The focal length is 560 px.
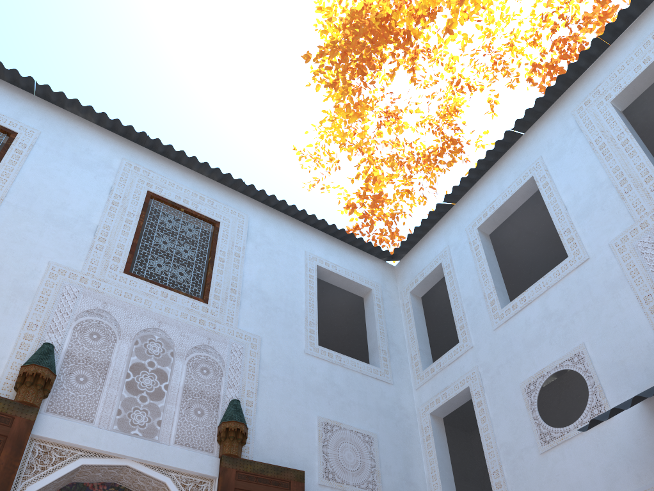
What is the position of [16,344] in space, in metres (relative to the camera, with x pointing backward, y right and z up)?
(-3.22, -1.81, -0.57)

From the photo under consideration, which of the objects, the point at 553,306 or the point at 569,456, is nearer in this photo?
the point at 569,456

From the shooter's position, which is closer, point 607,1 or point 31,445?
point 31,445

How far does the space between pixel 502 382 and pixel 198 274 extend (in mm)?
3480

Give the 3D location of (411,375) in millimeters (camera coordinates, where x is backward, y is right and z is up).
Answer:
(-5023, 779, -1183)

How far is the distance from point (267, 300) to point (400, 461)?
170cm

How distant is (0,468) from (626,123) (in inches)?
178

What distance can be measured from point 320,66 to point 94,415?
24.9 feet

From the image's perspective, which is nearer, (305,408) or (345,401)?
(305,408)

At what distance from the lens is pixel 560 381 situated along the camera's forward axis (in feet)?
24.8

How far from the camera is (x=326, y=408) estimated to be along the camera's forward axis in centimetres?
420

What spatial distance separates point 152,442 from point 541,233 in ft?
14.4

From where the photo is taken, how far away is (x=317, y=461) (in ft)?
12.5

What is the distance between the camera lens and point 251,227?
5191mm

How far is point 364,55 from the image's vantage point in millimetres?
10864

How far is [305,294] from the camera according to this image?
4.96 m

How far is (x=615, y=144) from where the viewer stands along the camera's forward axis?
411 centimetres

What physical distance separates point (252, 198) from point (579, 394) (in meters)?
4.99

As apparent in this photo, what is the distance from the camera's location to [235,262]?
4746mm

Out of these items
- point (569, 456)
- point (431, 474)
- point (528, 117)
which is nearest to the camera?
point (569, 456)

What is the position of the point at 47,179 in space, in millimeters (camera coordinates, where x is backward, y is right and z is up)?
(-4235, -2047, 473)

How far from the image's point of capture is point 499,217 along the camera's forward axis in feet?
16.5

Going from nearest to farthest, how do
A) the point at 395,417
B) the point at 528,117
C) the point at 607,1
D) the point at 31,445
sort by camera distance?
the point at 31,445, the point at 395,417, the point at 528,117, the point at 607,1
